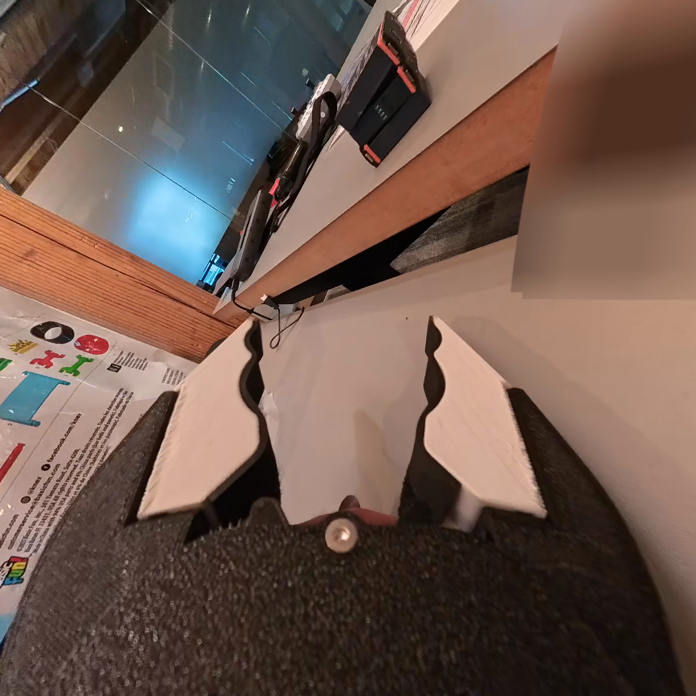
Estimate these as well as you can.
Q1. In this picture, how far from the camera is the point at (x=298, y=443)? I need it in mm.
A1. 234 millimeters

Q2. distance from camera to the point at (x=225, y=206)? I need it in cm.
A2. 217.2 centimeters

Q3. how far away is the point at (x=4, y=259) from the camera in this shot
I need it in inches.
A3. 22.8 inches

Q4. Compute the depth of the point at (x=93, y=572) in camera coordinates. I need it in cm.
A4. 5.0 centimeters

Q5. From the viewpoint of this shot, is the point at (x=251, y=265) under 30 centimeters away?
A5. No

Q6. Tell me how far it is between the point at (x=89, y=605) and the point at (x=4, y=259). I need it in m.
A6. 0.860 meters

